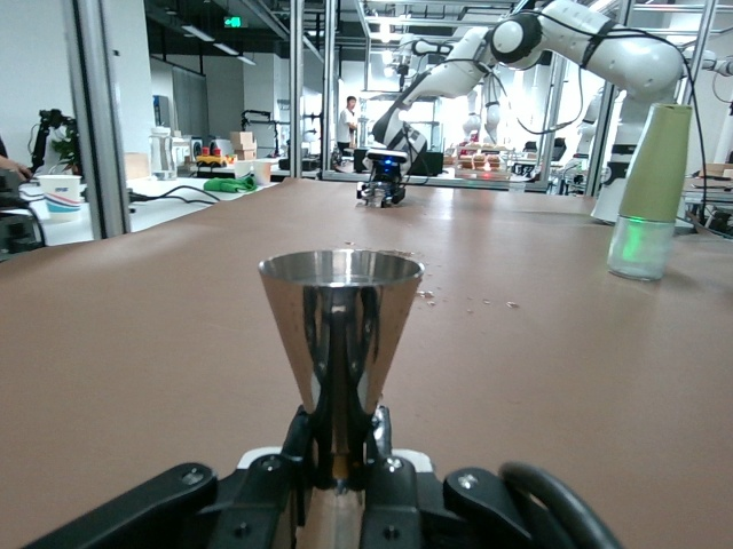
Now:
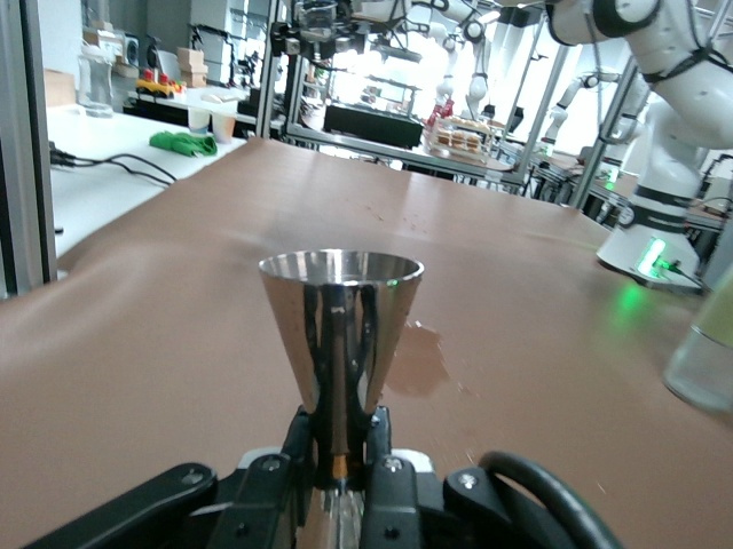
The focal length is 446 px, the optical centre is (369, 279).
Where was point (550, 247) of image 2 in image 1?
[545, 216]
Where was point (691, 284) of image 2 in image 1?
[686, 225]
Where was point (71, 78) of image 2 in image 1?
[145, 156]
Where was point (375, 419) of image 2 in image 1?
on the gripper
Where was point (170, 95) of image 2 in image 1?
[223, 164]
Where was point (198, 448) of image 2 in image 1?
[212, 290]
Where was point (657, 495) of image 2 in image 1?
[555, 308]
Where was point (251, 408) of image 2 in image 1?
[251, 279]
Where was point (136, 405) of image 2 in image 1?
[176, 278]
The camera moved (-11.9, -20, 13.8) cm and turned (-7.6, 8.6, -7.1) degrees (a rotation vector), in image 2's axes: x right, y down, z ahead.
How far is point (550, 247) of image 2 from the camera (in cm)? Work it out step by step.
In image 1: (545, 216)
Lens distortion: small
Corrected for the turn = (545, 216) rotated by (7.6, -8.6, 7.1) degrees = (485, 177)
Disparity in y = 177 − 247 = -70 px
Pixels from centre = 177 − 279 = -102 px
Depth = (focal length × move down − pixels from centre × move ahead) ÷ disparity = (446 × (-20) − (-102) × 13.8) ÷ (-70) = (-8920 − (-1407.6)) ÷ (-70) = -7512.4 ÷ (-70) = 107.3 cm
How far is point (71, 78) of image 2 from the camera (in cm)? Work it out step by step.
In image 1: (145, 156)
Lens distortion: small
Corrected for the turn = (145, 156) rotated by (7.6, -8.6, 7.1) degrees = (62, 38)
Disparity in y = 38 − 78 = -40 px
Pixels from centre = 38 − 279 = -241 px
Depth = (focal length × move down − pixels from centre × move ahead) ÷ disparity = (446 × (-20) − (-241) × 13.8) ÷ (-40) = (-8920 − (-3325.8)) ÷ (-40) = -5594.2 ÷ (-40) = 139.9 cm
